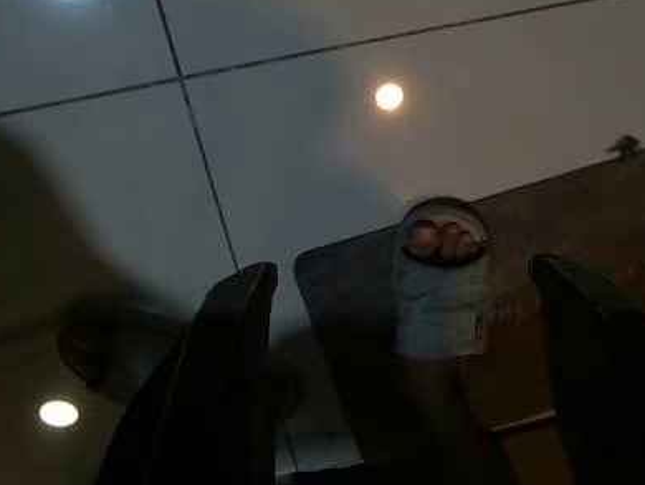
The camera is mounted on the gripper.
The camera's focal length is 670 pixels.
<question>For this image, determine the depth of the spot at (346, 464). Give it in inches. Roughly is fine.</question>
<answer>About 37 inches.</answer>
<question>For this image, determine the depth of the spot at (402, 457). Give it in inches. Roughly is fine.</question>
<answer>About 37 inches.</answer>
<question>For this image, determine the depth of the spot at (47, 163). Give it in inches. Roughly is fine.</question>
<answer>About 24 inches.</answer>
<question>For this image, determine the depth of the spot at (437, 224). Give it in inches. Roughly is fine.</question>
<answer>About 27 inches.</answer>
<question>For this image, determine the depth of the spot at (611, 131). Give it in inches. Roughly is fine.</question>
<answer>About 27 inches.</answer>
